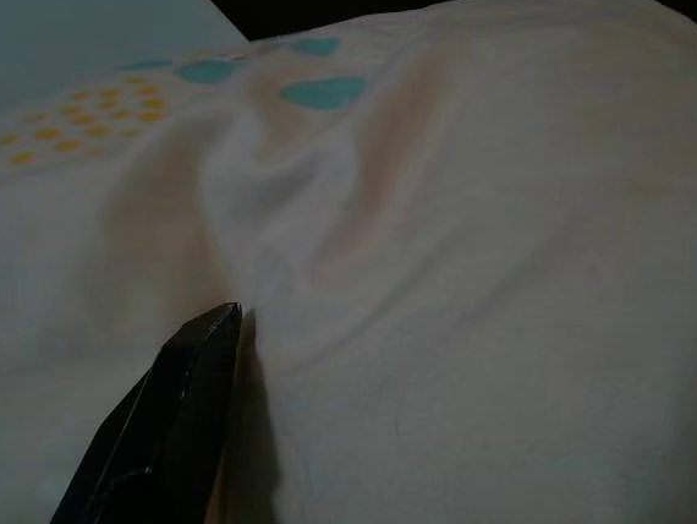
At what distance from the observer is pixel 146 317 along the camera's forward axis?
104 mm

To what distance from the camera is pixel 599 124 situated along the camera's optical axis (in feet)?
0.291

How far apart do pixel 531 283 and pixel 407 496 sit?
35 millimetres

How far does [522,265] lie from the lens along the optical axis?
0.074 metres

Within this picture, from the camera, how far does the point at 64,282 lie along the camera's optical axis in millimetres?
102

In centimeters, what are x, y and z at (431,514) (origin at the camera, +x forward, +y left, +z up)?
(6.6, -1.1, -3.4)

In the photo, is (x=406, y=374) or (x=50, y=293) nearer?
(x=406, y=374)

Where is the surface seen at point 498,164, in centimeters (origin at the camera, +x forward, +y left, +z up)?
(9.0, -2.7, 1.8)

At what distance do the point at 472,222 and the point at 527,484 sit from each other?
0.040 m

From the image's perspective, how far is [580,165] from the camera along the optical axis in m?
0.083

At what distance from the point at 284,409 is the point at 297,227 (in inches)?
1.52

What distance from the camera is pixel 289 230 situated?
0.106 meters

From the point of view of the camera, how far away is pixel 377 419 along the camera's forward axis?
73 millimetres

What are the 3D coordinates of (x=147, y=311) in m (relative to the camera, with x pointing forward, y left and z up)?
(0.105, 0.043, -0.011)

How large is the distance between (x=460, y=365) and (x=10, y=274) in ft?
0.317

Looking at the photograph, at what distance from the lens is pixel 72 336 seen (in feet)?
0.323

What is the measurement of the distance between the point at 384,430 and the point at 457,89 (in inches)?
2.97

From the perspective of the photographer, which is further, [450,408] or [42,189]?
[42,189]

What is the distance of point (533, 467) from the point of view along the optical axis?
0.063m

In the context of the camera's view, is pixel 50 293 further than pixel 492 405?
Yes
